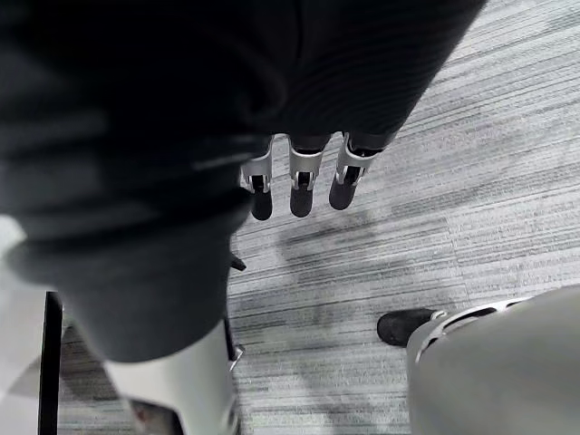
Work out how far the surface at (439, 87) is from the camera's viewpoint.
(1) 26.7 cm
(2) 123.5 cm
(3) 57.4 cm
(3) 57.4 cm
I want to know how far the surface at (410, 157) is from the camera.
(1) 36.6 cm
(2) 57.1 cm
(3) 89.0 cm
(2) 57.1 cm
How far does the surface at (110, 338) lie from the point of view of this shot?
(1) 6.2 cm
(2) 1.7 cm
(3) 3.2 cm
(1) 6.2 cm
Compare the depth of the surface at (330, 90) and the surface at (223, 393). Which is farther?
(1) the surface at (330, 90)
(2) the surface at (223, 393)
(2) the surface at (223, 393)
How far away from the viewer does the surface at (321, 398) sit?
(1) 180.5 cm
(2) 100.3 cm
(3) 55.8 cm
(3) 55.8 cm
Give me the range from the camera to the surface at (136, 346).
(1) 13.1 cm
(2) 6.4 cm
(3) 9.1 cm
(2) 6.4 cm
Estimate how far the surface at (136, 346) lies from the surface at (223, 393) in the physical scene.
(1) 3.3 cm
(2) 5.1 cm
(1) 3.3 cm
